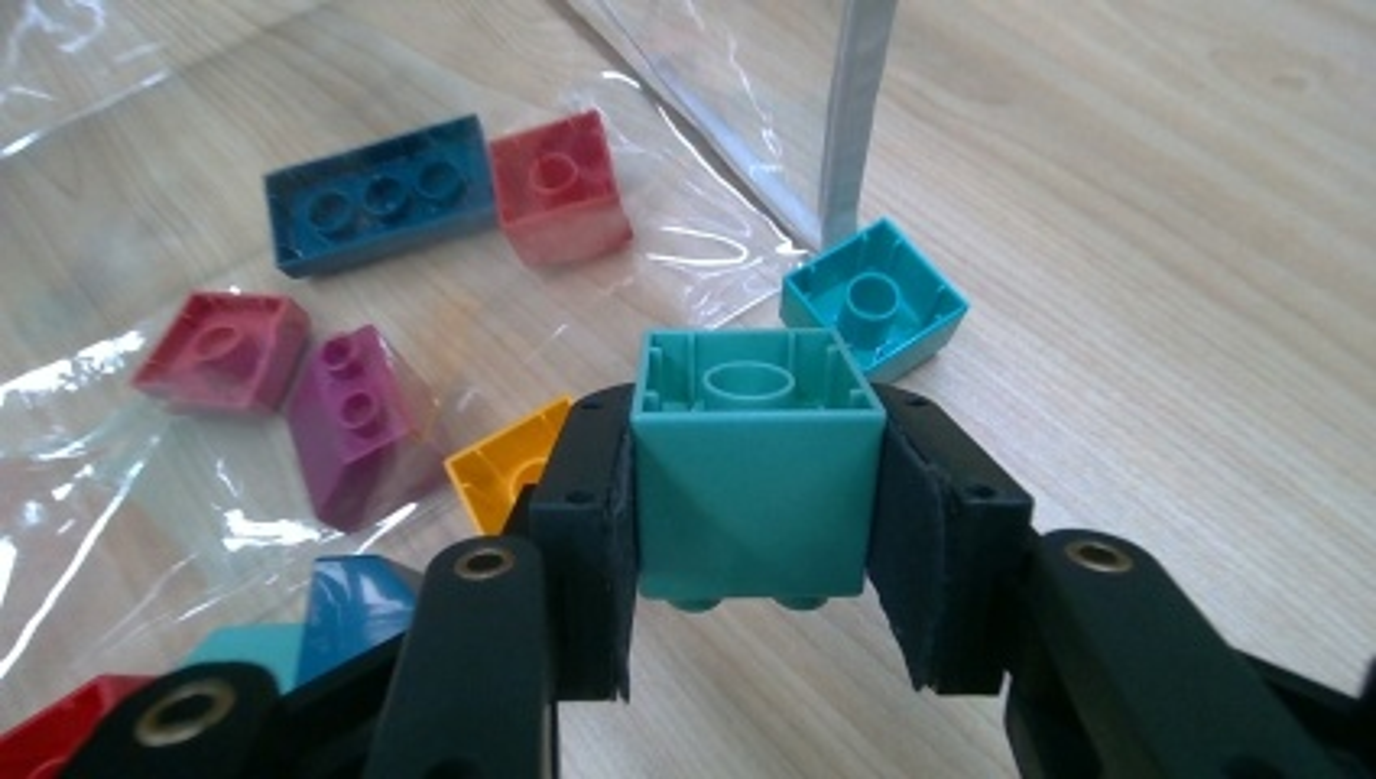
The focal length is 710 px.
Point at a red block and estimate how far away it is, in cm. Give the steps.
Pixel: (566, 225)
Endpoints: (539, 128), (575, 260)
Span in the image = sqrt((575 - 539)^2 + (260 - 128)^2) = 137 px
Real span ≈ 3.7 cm
Depth = focal length * real span / span in the image = 710 * 3.7 / 137 = 19.2 cm
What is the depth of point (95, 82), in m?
0.248
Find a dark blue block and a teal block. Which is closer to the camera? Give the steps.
Dark blue block: at (371, 202), depth ≈ 20.0 cm
Teal block: at (780, 543), depth ≈ 9.4 cm
Compare the depths: 9.4 < 20.0
Closer to the camera: teal block
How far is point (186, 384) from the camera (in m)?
0.181
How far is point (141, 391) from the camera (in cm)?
18.3
